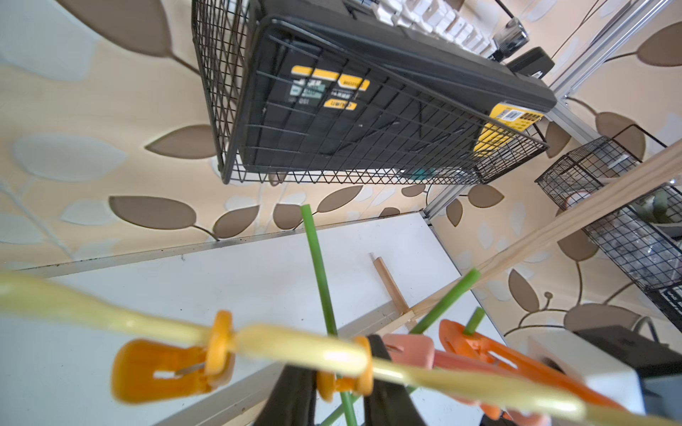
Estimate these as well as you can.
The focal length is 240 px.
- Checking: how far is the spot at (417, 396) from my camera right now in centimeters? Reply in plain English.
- 44.6 centimetres from the camera.
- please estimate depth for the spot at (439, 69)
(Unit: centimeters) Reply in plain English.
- 12.5 centimetres or so.
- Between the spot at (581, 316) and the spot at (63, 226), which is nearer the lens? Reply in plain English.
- The spot at (63, 226) sits closer.
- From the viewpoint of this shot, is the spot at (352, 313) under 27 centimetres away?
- no
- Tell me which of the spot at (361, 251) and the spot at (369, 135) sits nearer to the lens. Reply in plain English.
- the spot at (369, 135)
